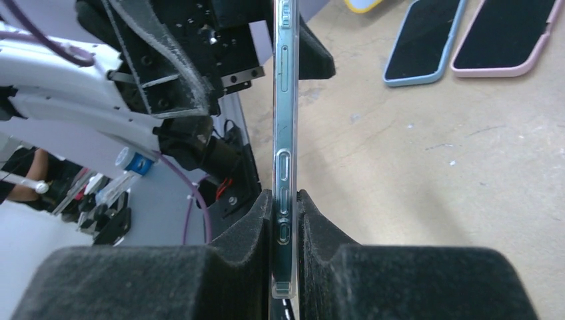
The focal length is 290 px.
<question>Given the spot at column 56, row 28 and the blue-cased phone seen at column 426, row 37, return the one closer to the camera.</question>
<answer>The blue-cased phone seen at column 426, row 37.</answer>
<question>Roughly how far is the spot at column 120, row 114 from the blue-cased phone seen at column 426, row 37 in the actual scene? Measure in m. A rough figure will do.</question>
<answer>0.43 metres.</answer>
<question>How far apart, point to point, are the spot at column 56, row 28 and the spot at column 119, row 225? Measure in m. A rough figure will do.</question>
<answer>0.45 metres.</answer>
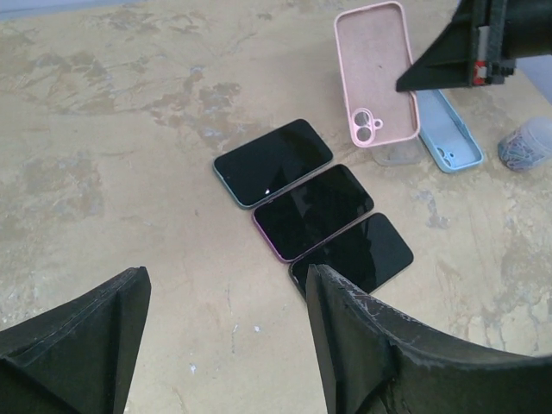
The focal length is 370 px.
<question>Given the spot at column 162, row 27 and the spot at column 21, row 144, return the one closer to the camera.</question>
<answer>The spot at column 21, row 144.</answer>
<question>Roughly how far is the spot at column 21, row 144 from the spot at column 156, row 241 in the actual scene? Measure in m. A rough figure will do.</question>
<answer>0.18 metres.</answer>
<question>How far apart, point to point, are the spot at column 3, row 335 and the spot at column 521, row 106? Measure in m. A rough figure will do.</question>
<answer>0.74 metres.</answer>
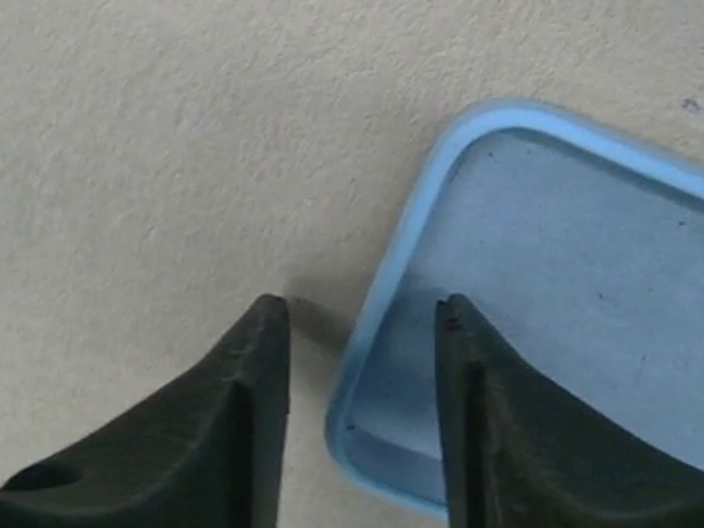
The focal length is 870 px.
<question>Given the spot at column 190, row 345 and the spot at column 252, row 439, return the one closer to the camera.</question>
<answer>The spot at column 252, row 439.</answer>
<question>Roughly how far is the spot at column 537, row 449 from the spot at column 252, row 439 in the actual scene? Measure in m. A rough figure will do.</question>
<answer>0.03 metres.</answer>
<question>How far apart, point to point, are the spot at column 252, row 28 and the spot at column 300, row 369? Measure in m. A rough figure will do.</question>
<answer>0.06 metres.</answer>
